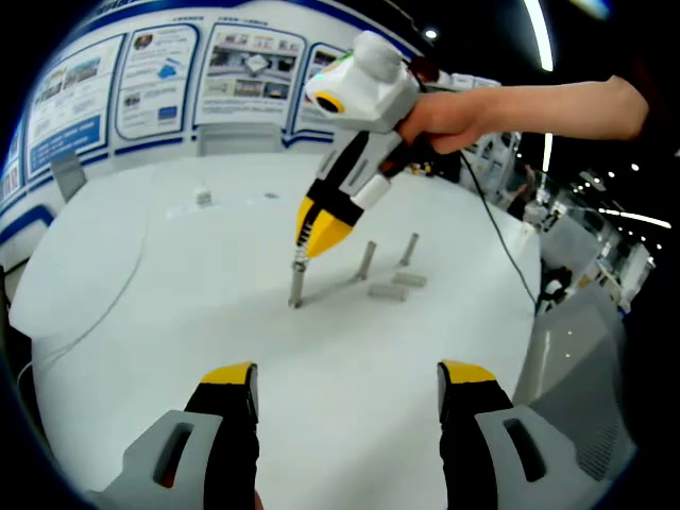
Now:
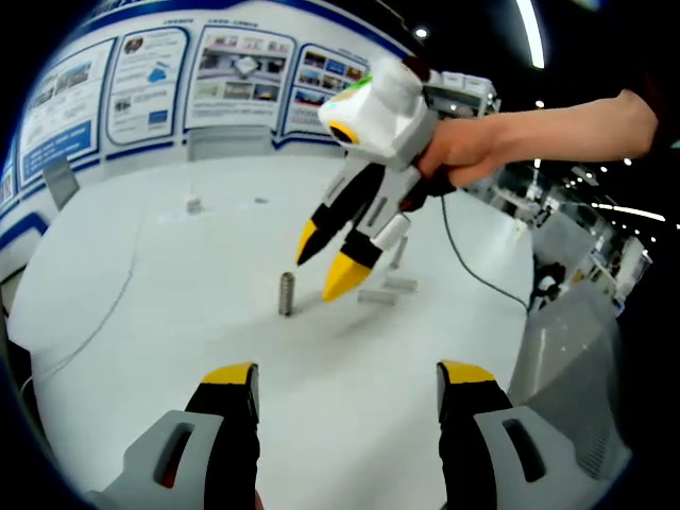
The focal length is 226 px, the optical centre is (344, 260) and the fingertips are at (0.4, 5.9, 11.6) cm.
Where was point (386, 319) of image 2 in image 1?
[394, 314]
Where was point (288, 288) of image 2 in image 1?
[298, 278]
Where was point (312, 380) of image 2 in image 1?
[318, 373]
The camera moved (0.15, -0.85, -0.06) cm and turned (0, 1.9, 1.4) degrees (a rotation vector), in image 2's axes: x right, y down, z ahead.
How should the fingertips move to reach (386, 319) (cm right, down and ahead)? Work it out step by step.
In image 1: (394, 314)
Lens distortion: small
With the camera's turn undone = (394, 314) rotated by (0, -1.9, -1.4) degrees = (387, 312)
Disparity in y = 312 - 319 = -7 px, too small to triangulate
Estimated depth: about 27.9 cm
Right of the camera: about 5.4 cm
Down from the camera: about 7.6 cm
Offset = (right, down, depth) - fingertips = (5.4, 7.6, 27.9) - (0.4, 5.9, 11.6) = (5.0, 1.7, 16.3) cm
Between the fingers? no
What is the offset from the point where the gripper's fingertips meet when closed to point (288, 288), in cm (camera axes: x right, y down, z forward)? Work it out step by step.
In image 1: (298, 278)
Lens distortion: small
With the camera's turn undone = (298, 278) rotated by (0, -1.9, -1.4) degrees = (291, 279)
Disparity in y = 279 - 288 = -9 px, too small to triangulate
Estimated depth: about 22.6 cm
Right of the camera = (x - centre x) * depth / focal length = (288 - 344) * 22.6 / 226 = -5.6 cm
Down from the camera = (y - centre y) * depth / focal length = (288 - 260) * 22.6 / 226 = 2.8 cm
Offset = (right, down, depth) - fingertips = (-5.6, 2.8, 22.6) - (0.4, 5.9, 11.6) = (-6.0, -3.1, 11.0) cm
Between the fingers? no
